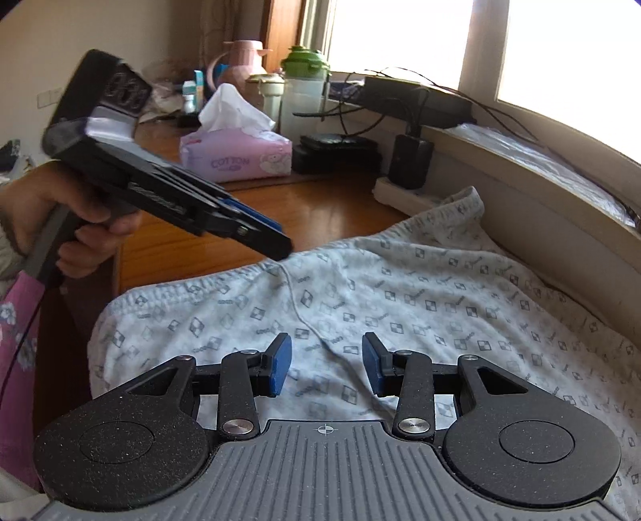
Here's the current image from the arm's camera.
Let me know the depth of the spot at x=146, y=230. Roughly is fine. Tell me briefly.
Looking through the camera, the spot at x=146, y=230 is about 28 cm away.
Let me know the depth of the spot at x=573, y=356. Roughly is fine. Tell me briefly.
Looking through the camera, the spot at x=573, y=356 is about 19 cm away.
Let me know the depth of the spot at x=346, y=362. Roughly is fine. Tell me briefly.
Looking through the camera, the spot at x=346, y=362 is about 17 cm away.
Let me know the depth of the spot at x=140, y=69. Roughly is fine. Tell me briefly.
Looking through the camera, the spot at x=140, y=69 is about 111 cm away.
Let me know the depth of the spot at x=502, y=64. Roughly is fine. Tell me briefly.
Looking through the camera, the spot at x=502, y=64 is about 35 cm away.
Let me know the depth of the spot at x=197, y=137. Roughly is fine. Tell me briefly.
Looking through the camera, the spot at x=197, y=137 is about 36 cm away.
